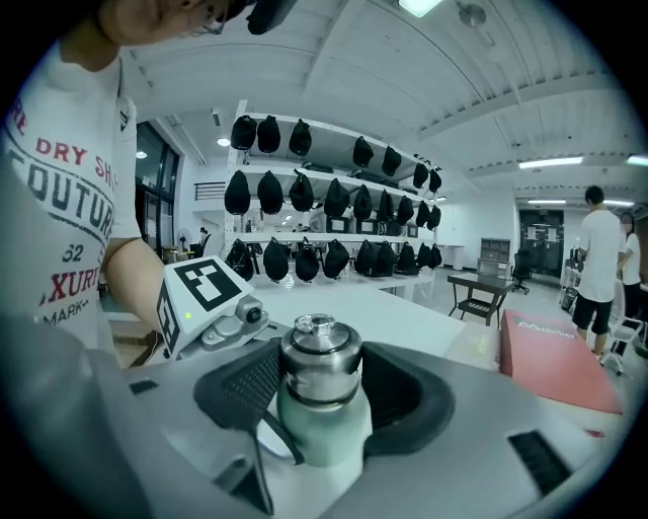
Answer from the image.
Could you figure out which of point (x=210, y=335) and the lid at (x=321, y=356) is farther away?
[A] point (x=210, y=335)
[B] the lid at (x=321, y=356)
A
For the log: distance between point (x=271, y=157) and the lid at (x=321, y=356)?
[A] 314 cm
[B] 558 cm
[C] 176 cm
C
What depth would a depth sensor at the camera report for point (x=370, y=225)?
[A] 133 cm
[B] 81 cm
A
